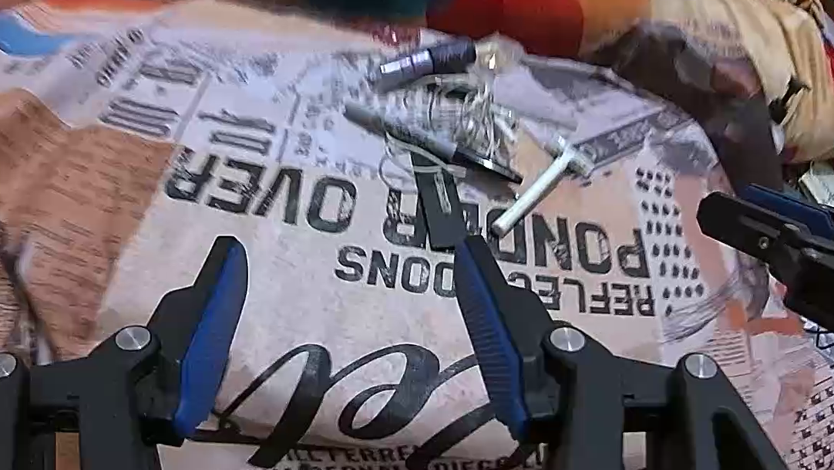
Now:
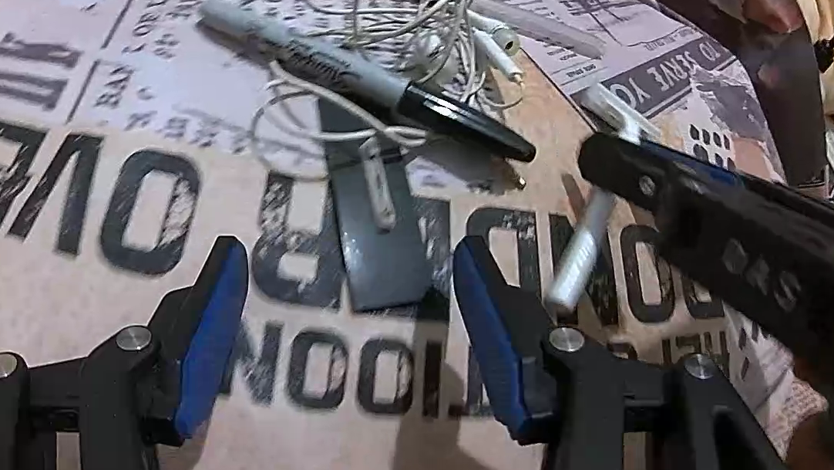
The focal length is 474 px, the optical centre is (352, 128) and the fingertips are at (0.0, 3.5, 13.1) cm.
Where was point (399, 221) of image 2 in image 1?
[453, 211]
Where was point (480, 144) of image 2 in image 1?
[495, 177]
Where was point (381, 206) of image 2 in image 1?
[444, 203]
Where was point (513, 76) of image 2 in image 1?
[513, 142]
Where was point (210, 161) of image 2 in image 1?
[359, 182]
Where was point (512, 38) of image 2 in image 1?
[516, 120]
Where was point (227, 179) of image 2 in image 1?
[369, 191]
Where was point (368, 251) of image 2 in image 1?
[438, 223]
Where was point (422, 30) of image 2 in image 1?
[465, 118]
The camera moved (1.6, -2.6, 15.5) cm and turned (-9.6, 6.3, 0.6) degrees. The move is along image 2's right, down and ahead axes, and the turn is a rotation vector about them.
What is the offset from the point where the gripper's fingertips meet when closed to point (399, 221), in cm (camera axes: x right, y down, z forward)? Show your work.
Same point in image 1: (453, 211)
Lens distortion: small
Without the rotation = (453, 211) rotated by (9.6, -6.3, -0.6) degrees = (399, 129)
Shift in y = 129 - 221 = -92 px
Pixels from centre = 129 - 128 = 1 px
Depth = (focal length · move down - pixels from centre · move ahead) / shift = (474 · (-2.6) - 1 · 15.5) / (-92) = (-1232.4 - 15.5) / (-92) = -1247.9 / (-92) = 13.6 cm
Right of the camera = (x - centre x) · depth / focal length = (399 - 352) · 13.6 / 474 = 1.3 cm
Down from the camera = (y - centre y) · depth / focal length = (221 - 128) · 13.6 / 474 = 2.7 cm
Offset = (right, down, depth) - fingertips = (1.3, 2.7, 13.6) - (0.0, 3.5, 13.1) = (1.3, -0.8, 0.5) cm
Between the fingers? maybe
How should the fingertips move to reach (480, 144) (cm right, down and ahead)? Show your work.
Same point in image 1: (495, 177)
Lens distortion: small
Without the rotation = (495, 177) rotated by (9.6, -6.3, -0.6) degrees = (439, 96)
Shift in y = 96 - 144 = -48 px
Pixels from centre = 96 - 128 = -32 px
Depth = (focal length · move down - pixels from centre · move ahead) / shift = (474 · (-2.6) - (-32) · 15.5) / (-48) = (-1232.4 - (-496)) / (-48) = -736.4 / (-48) = 15.3 cm
Right of the camera = (x - centre x) · depth / focal length = (480 - 352) · 15.3 / 474 = 4.1 cm
Down from the camera = (y - centre y) · depth / focal length = (144 - 128) · 15.3 / 474 = 0.5 cm
Offset = (right, down, depth) - fingertips = (4.1, 0.5, 15.3) - (0.0, 3.5, 13.1) = (4.1, -3.0, 2.2) cm
Between the fingers? no
